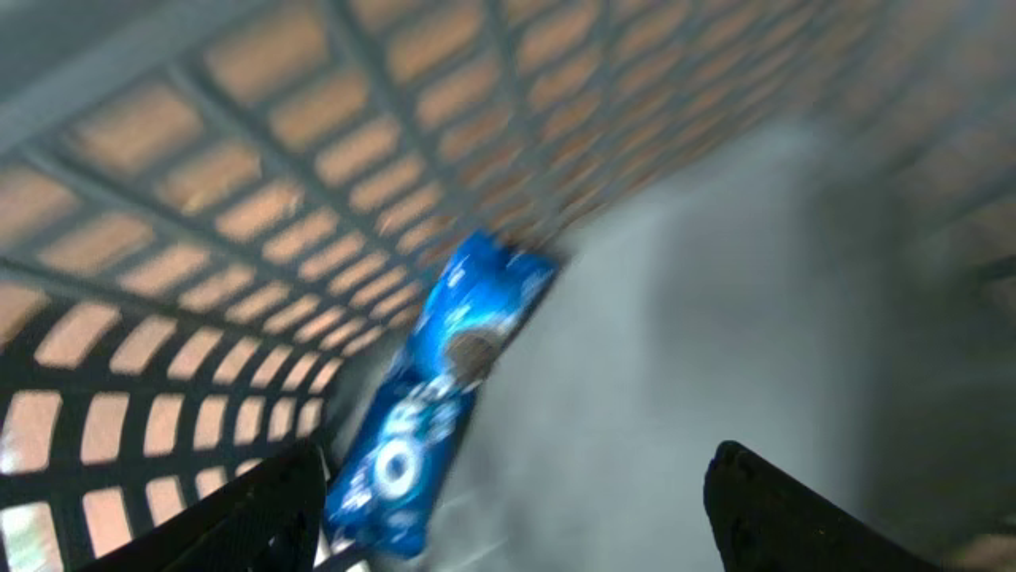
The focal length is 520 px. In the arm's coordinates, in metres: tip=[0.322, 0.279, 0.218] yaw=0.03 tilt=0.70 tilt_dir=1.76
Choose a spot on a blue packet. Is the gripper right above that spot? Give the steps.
Blue packet: pixel (492, 283)
Where the gripper would land: (555, 429)
Error right in the image ≈ -0.029 m
Error up in the image ≈ 0.074 m
Image right, in the arm's axes = (cos(yaw), sin(yaw)) = (cos(0.03), sin(0.03)) = (1.000, 0.030)
Image up, in the arm's axes = (-sin(yaw), cos(yaw)) = (-0.030, 1.000)
Move = error right × image right + error up × image up = -0.029 × (1.000, 0.030) + 0.074 × (-0.030, 1.000) = (-0.031, 0.073) m
Goal = tip + move = (0.322, 0.279) + (-0.031, 0.073) = (0.291, 0.352) m
Length of the move = √((-0.031)² + 0.073²) = 0.079 m
Lined up (within 0.02 m)? 0.079 ≥ 0.02, so no
